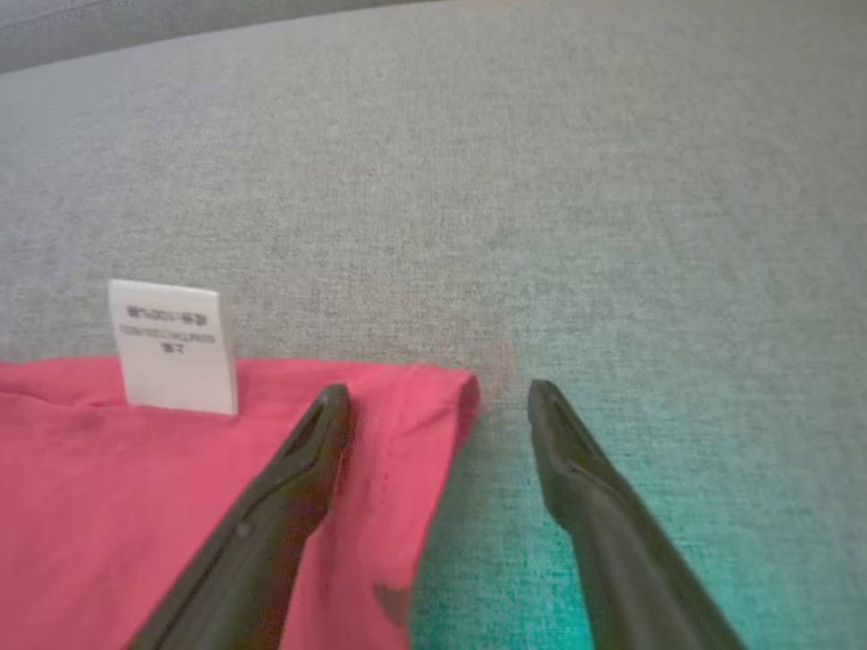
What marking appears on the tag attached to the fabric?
The tag bears small dark printed text that appears upside down.

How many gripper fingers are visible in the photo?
Two gripper fingers

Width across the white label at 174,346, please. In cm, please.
2.6cm

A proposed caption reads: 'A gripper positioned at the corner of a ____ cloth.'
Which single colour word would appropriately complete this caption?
Red

